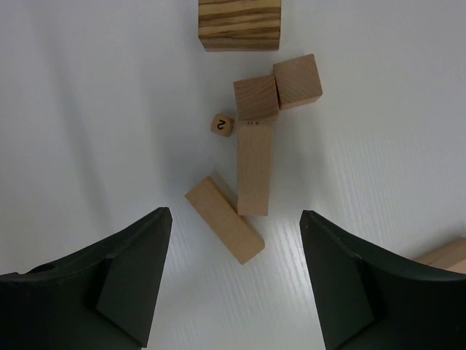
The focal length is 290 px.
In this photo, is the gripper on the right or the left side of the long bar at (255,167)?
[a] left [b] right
a
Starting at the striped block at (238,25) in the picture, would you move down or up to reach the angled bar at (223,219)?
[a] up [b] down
b
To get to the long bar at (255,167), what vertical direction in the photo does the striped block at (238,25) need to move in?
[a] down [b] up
a
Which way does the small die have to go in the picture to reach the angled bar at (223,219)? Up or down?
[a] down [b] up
a
